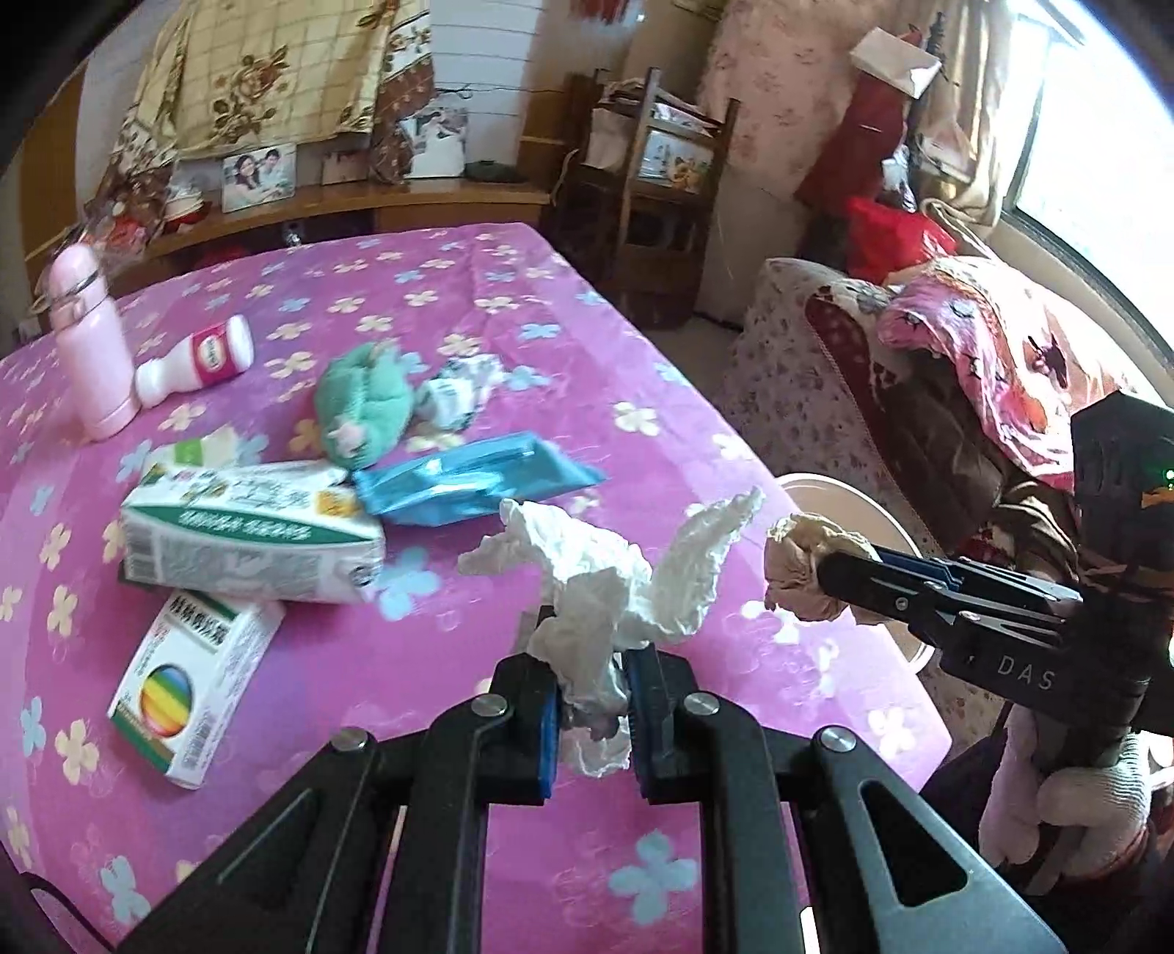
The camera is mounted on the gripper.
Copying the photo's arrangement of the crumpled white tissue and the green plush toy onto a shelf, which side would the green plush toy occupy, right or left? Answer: left
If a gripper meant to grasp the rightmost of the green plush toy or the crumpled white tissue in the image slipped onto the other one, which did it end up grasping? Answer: the green plush toy
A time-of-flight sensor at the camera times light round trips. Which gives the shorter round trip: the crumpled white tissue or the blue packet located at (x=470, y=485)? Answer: the crumpled white tissue
